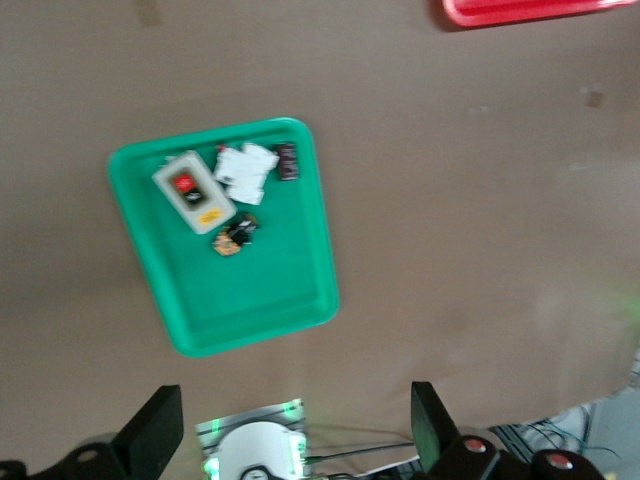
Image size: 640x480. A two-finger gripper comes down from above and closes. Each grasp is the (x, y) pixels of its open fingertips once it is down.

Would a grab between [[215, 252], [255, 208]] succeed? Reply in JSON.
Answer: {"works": true}

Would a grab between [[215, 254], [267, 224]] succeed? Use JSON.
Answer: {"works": true}

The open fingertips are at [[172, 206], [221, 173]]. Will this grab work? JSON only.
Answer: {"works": true}

